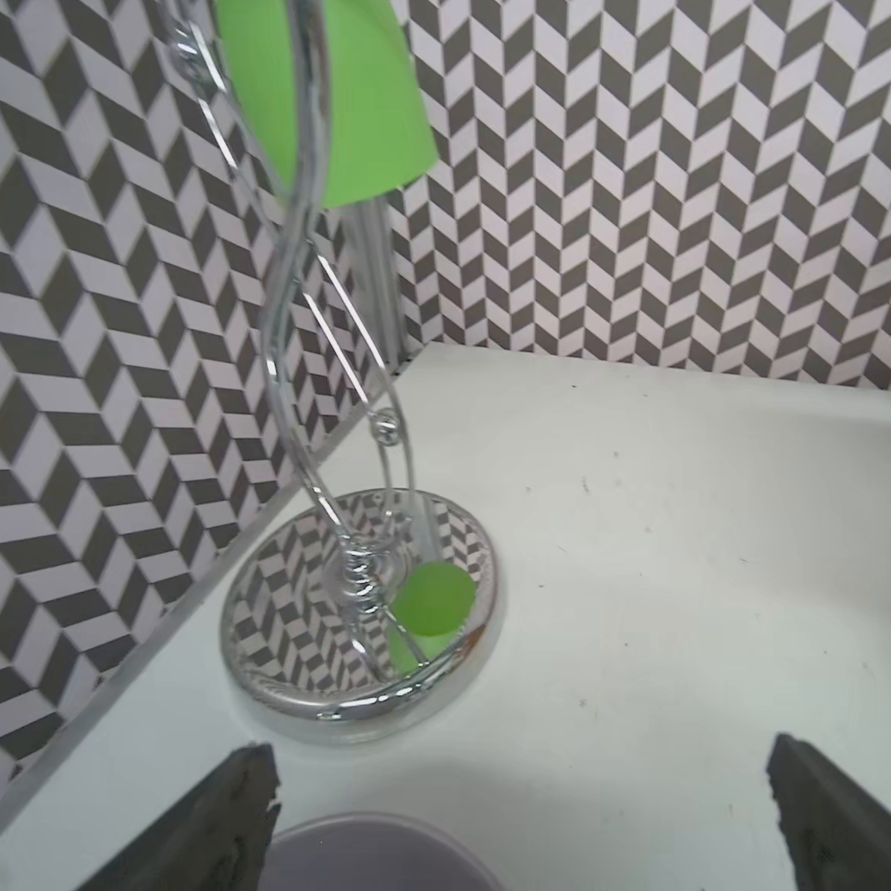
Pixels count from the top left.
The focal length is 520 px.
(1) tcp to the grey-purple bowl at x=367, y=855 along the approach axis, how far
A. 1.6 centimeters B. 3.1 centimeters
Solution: B.
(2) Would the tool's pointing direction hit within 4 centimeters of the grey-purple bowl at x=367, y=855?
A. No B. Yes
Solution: A.
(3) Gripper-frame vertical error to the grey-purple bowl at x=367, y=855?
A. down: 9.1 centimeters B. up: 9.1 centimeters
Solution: A.
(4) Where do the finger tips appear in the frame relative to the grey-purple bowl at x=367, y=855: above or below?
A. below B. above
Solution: B.
